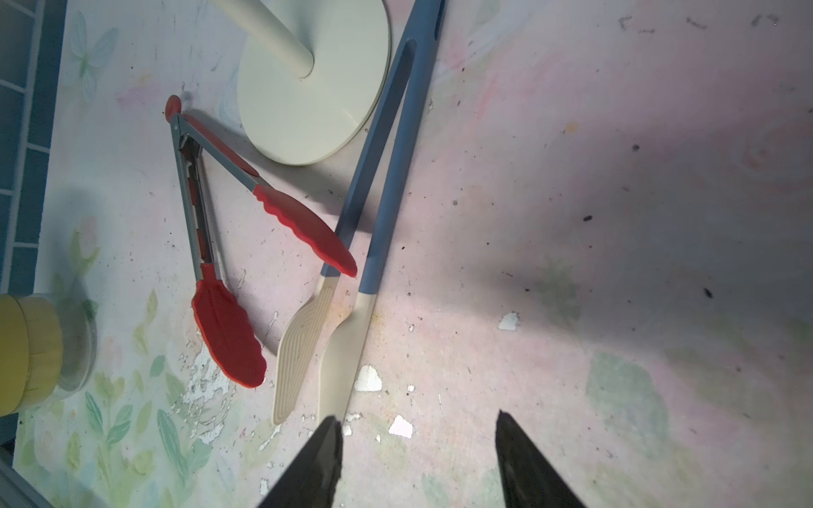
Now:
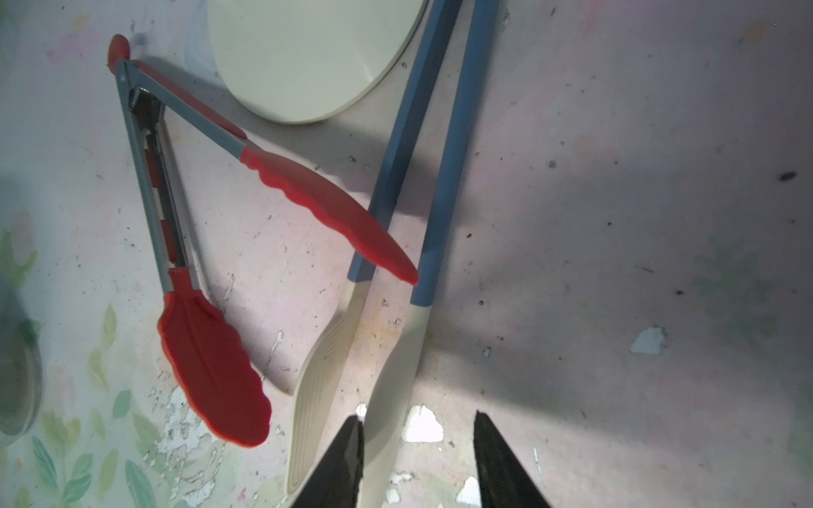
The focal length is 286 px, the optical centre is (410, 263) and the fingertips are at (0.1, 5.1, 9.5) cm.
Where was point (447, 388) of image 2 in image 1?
[385, 352]
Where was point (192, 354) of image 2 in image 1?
[214, 326]
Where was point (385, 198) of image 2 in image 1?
[347, 221]
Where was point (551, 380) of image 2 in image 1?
[450, 347]
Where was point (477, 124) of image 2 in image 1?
[410, 173]
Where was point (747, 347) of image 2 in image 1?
[565, 326]
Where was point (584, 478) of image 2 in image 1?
[469, 414]
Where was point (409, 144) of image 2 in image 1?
[366, 184]
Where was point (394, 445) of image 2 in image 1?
[349, 393]
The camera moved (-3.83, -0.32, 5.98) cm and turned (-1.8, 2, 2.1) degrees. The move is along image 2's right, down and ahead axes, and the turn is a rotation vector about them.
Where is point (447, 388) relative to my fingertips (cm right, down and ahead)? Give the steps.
Same point in image 1: (385, 352)
Lens distortion: small
Without the rotation = (385, 352) rotated by (1.8, -2, -2.1) degrees = (378, 344)
Shift in x = 378 - 447 = -69 px
Pixels from centre = 378 - 410 = -32 px
Depth = (focal length * move right - pixels from centre * move ahead) / shift = (286 * (-3.83) - (-32) * 5.98) / (-69) = (-1095.38 - (-191.36)) / (-69) = -904.02 / (-69) = 13.1 cm
Right of the camera ≈ 1.7 cm
Down from the camera ≈ 5.4 cm
From the fingertips = (right, down, depth) - fingertips = (1.7, 5.4, 13.1) - (0.1, 5.1, 9.5) = (1.6, 0.3, 3.6) cm
Between the fingers? no
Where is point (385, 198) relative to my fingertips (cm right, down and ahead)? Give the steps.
Same point in image 1: (347, 221)
Lens distortion: small
Without the rotation = (347, 221) rotated by (1.8, -2, -2.1) degrees = (334, 214)
Shift in x = 334 - 385 = -51 px
Pixels from centre = 334 - 410 = -76 px
Depth = (focal length * move right - pixels from centre * move ahead) / shift = (286 * (-3.83) - (-76) * 5.98) / (-51) = (-1095.38 - (-454.48)) / (-51) = -640.9 / (-51) = 12.6 cm
Right of the camera ≈ -1.1 cm
Down from the camera ≈ -2.7 cm
From the fingertips = (right, down, depth) - fingertips = (-1.1, -2.7, 12.6) - (0.1, 5.1, 9.5) = (-1.2, -7.8, 3.1) cm
Between the fingers? no
